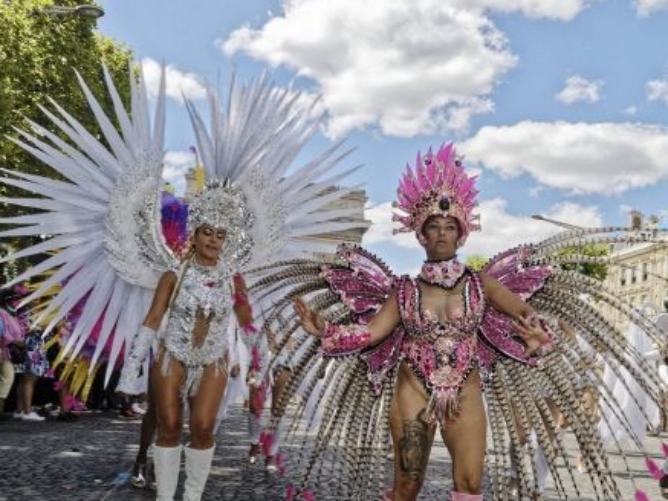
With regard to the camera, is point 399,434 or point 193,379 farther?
point 193,379

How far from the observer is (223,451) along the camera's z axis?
32.7 ft

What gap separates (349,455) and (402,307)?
79 cm

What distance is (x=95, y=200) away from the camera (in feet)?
20.2

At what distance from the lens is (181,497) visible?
664cm

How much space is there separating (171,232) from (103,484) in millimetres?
2416

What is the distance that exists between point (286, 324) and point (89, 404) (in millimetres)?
11844

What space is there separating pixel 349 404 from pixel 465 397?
2.34 feet

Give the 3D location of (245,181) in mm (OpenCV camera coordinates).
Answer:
(-595, -464, 5953)

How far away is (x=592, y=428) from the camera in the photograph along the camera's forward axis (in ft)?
13.4

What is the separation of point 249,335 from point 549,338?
2.37 meters

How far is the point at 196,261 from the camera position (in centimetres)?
574

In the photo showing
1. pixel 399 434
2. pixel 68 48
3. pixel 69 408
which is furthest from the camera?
pixel 68 48

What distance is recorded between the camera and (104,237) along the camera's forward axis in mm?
6129

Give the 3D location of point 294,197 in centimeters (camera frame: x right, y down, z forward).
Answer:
(-28, -36, 617)

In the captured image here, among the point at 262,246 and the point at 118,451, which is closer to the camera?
the point at 262,246

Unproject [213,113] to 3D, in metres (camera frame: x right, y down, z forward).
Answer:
(-0.81, -0.91, 5.95)

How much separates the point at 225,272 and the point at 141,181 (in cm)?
97

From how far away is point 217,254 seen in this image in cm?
578

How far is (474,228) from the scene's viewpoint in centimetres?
440

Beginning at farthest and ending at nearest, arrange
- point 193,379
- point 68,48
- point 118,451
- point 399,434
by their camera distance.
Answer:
point 68,48 → point 118,451 → point 193,379 → point 399,434

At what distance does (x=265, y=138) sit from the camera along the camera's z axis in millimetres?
6015

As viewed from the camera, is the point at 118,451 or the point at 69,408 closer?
the point at 118,451
